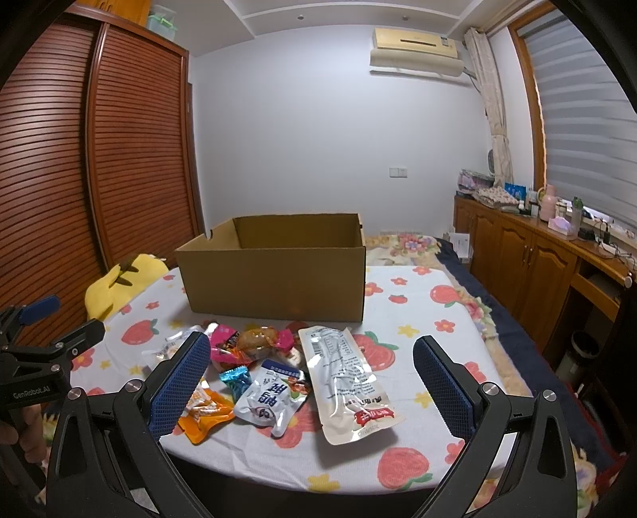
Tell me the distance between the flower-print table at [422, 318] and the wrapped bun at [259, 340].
25cm
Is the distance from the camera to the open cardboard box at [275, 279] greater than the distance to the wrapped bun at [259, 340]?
yes
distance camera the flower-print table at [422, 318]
The camera is 36cm from the flower-print table at [422, 318].
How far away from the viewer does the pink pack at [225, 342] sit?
It's 28cm away.
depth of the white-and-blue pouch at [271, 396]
22cm or so.
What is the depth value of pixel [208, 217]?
That's 241cm.
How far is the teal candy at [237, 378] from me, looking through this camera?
The camera is 25cm from the teal candy at [237, 378].
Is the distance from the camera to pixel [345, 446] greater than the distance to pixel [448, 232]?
no
